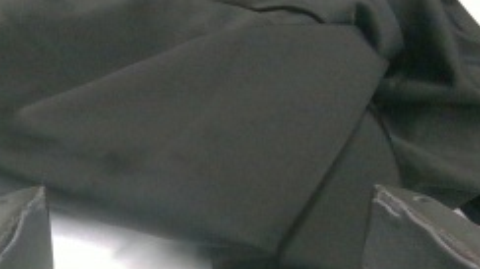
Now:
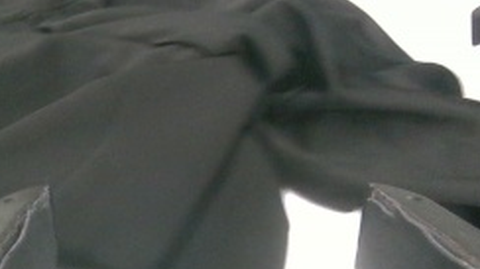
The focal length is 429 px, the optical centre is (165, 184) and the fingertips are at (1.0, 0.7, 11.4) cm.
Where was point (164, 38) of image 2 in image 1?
[267, 2]
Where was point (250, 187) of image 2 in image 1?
[367, 169]
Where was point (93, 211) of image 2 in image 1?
[198, 178]
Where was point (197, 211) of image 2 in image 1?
[315, 189]
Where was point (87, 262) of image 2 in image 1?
[187, 232]
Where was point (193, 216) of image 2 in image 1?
[311, 196]
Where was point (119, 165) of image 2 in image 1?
[228, 131]
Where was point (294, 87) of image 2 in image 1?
[397, 72]
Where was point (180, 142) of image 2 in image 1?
[295, 111]
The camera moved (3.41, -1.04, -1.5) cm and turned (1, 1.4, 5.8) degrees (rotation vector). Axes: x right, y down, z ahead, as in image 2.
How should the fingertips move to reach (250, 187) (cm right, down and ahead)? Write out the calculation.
Match in image 1: (367, 169)
Lens distortion: small
With the camera's turn undone = (367, 169) rotated by (-1, -1.4, -5.8) degrees = (352, 157)
Shift in x = 352 - 250 = 102 px
Pixels from centre = 352 - 165 = 187 px
Depth = (focal length * move right - pixels from centre * move ahead) / shift = (429 * 3.41 - 187 * (-1.5)) / 102 = (1462.89 - (-280.5)) / 102 = 1743.39 / 102 = 17.1 cm
Right of the camera = (x - centre x) * depth / focal length = (250 - 165) * 17.1 / 429 = 3.4 cm
Down from the camera = (y - centre y) * depth / focal length = (187 - 184) * 17.1 / 429 = 0.1 cm
From the fingertips = (right, down, depth) - fingertips = (3.4, 0.1, 17.1) - (1.0, 0.7, 11.4) = (2.4, -0.6, 5.7) cm
Between the fingers? no
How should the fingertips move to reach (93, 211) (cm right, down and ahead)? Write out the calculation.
Match in image 1: (198, 178)
Lens distortion: small
With the camera's turn undone = (198, 178) rotated by (-1, -1.4, -5.8) degrees = (187, 183)
Shift in x = 187 - 93 = 94 px
Pixels from centre = 187 - 165 = 22 px
Depth = (focal length * move right - pixels from centre * move ahead) / shift = (429 * 3.41 - 22 * (-1.5)) / 94 = (1462.89 - (-33)) / 94 = 1495.89 / 94 = 15.9 cm
Right of the camera = (x - centre x) * depth / focal length = (93 - 165) * 15.9 / 429 = -2.7 cm
Down from the camera = (y - centre y) * depth / focal length = (211 - 184) * 15.9 / 429 = 1.0 cm
From the fingertips = (right, down, depth) - fingertips = (-2.7, 1.0, 15.9) - (1.0, 0.7, 11.4) = (-3.7, 0.3, 4.5) cm
Between the fingers? no
